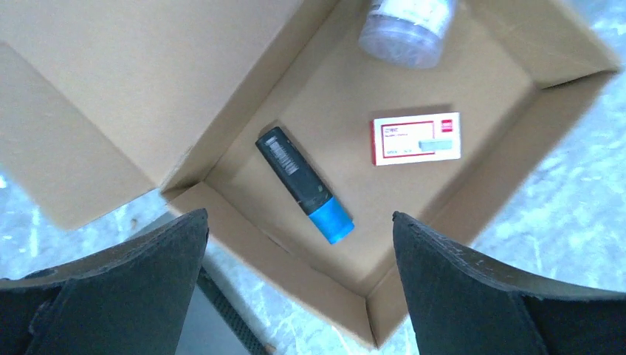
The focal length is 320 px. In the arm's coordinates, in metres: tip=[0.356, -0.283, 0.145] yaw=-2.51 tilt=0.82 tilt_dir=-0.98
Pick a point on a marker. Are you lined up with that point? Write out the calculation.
Marker: pixel (316, 200)
Going straight down, the gripper lands at: (299, 191)
Gap right in the image ≈ 0.014 m
Gap up in the image ≈ -0.006 m
Image right, in the arm's axes = (cos(yaw), sin(yaw)) = (cos(-2.51), sin(-2.51)) = (-0.807, -0.590)
Image up, in the arm's axes = (-sin(yaw), cos(yaw)) = (0.590, -0.807)
Move = gap right × image right + gap up × image up = 0.014 × (-0.807, -0.590) + (-0.006) × (0.590, -0.807) = (-0.015, -0.003) m
Target = tip + move = (0.356, -0.283) + (-0.015, -0.003) = (0.341, -0.286) m
Distance to move = √((-0.015)² + (-0.003)²) = 0.015 m
Lined up (within 0.02 m)? 0.015 < 0.02, so yes
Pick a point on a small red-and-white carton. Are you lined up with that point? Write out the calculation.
Small red-and-white carton: pixel (411, 138)
Going straight down, the gripper lands at: (299, 191)
Gap right in the image ≈ 0.089 m
Gap up in the image ≈ 0.044 m
Image right, in the arm's axes = (cos(yaw), sin(yaw)) = (cos(-2.51), sin(-2.51)) = (-0.807, -0.590)
Image up, in the arm's axes = (-sin(yaw), cos(yaw)) = (0.590, -0.807)
Move = gap right × image right + gap up × image up = 0.089 × (-0.807, -0.590) + 0.044 × (0.590, -0.807) = (-0.046, -0.088) m
Target = tip + move = (0.356, -0.283) + (-0.046, -0.088) = (0.310, -0.371) m
Distance to move = √((-0.046)² + (-0.088)²) = 0.099 m
Lined up (within 0.02 m)? 0.099 ≥ 0.02, so no
